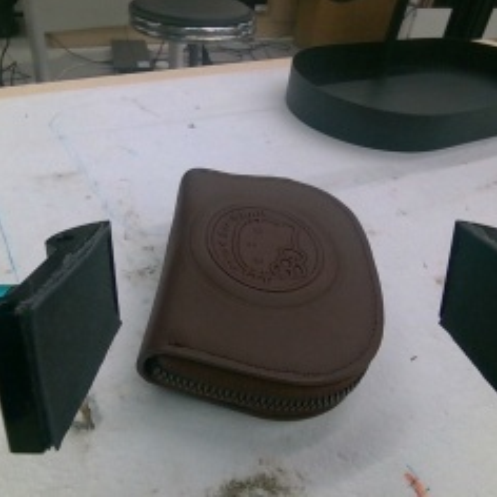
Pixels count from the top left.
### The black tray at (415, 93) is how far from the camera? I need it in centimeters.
Around 44.4cm

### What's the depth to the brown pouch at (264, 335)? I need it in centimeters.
Around 15.6cm

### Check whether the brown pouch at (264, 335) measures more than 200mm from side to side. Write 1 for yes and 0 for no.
0

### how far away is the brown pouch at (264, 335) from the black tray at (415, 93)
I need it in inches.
Around 14.8in

